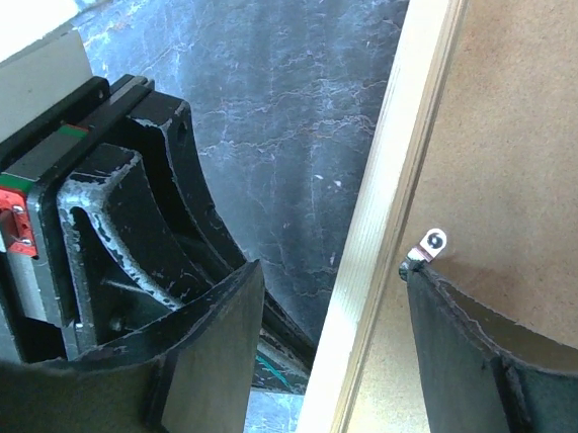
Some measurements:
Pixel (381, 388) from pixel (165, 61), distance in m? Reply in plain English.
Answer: Approximately 0.218 metres.
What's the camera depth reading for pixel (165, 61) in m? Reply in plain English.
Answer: Looks like 0.268 metres.
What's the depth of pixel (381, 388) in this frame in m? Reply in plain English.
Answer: About 0.157 metres.
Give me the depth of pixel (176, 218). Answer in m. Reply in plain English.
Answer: It's about 0.144 metres away.
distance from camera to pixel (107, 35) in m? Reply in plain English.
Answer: Somewhere near 0.312 metres.
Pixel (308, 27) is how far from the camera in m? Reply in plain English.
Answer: I'd estimate 0.196 metres.
